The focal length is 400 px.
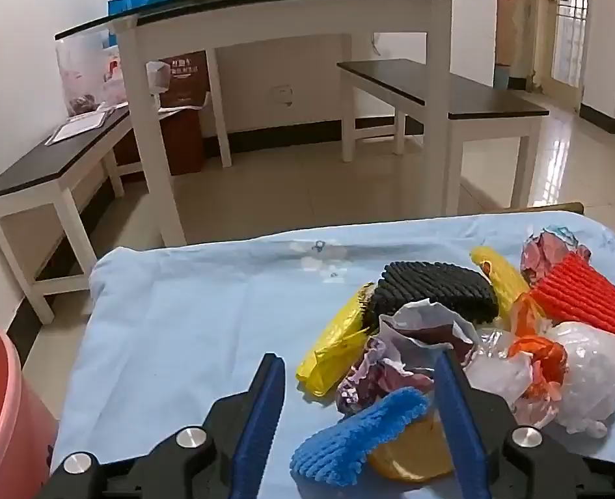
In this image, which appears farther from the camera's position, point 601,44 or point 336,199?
point 601,44

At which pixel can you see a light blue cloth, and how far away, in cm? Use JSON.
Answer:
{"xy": [202, 323], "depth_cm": 31.0}

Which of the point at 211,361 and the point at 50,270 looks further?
the point at 50,270

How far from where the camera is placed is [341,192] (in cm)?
154.9

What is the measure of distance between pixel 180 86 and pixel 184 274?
155.3 centimetres

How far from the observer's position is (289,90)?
1856 millimetres

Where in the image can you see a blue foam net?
[357,438]

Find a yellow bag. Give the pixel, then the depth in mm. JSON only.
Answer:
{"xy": [334, 346], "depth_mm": 250}

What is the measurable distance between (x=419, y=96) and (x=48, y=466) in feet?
3.495

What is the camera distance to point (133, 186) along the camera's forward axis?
179.6 centimetres

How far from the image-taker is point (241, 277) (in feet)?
1.157

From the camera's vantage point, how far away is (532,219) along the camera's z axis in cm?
36.7

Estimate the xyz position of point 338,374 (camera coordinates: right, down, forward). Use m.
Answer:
(0.018, 0.080, 0.248)

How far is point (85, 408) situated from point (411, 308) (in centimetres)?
23.3

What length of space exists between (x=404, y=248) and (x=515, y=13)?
347.8 cm

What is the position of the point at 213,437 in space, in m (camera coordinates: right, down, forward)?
(-0.022, 0.042, 0.082)

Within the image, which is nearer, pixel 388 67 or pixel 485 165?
pixel 388 67

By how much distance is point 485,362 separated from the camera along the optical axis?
17.2cm

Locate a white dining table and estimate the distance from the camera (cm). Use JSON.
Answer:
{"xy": [291, 19], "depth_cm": 65.1}

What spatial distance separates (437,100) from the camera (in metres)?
0.771

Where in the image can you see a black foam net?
[438,288]

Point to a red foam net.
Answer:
(591, 308)

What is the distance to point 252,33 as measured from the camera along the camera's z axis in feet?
2.165
